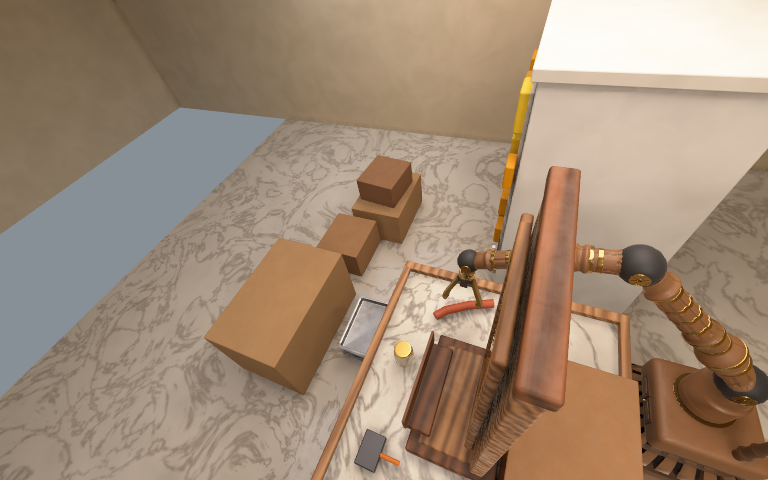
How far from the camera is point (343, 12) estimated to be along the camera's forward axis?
3.405 metres

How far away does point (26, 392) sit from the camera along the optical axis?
8.410 feet

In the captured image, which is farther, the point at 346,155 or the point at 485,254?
the point at 346,155

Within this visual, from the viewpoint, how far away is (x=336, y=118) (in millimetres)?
4478

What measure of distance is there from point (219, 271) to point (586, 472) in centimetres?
303.6

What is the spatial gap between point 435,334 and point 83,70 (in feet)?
18.554

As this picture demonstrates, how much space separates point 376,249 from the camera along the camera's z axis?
3030 mm

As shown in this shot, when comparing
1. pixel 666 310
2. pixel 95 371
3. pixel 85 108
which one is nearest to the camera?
pixel 666 310

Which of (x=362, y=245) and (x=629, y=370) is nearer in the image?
(x=629, y=370)

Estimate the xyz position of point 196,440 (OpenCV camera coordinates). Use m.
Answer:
(-1.239, 1.325, 2.180)

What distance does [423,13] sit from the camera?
3131 millimetres

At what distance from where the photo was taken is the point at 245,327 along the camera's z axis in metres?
2.051

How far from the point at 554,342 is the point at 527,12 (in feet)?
10.850

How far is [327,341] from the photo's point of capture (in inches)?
95.60

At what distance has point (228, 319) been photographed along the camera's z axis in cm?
210.5

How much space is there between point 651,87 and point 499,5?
2196mm

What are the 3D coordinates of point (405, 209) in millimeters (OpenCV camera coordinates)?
(189, -268, 2894)

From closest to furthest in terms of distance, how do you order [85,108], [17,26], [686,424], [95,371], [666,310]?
[666,310]
[686,424]
[95,371]
[17,26]
[85,108]

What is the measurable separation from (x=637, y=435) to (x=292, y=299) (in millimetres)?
1796

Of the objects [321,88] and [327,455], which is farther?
[321,88]

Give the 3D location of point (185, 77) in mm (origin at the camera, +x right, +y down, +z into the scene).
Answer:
(-3010, -2464, 5003)

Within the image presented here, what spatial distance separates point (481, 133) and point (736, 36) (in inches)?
102.18

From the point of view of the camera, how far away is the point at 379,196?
9.239 ft
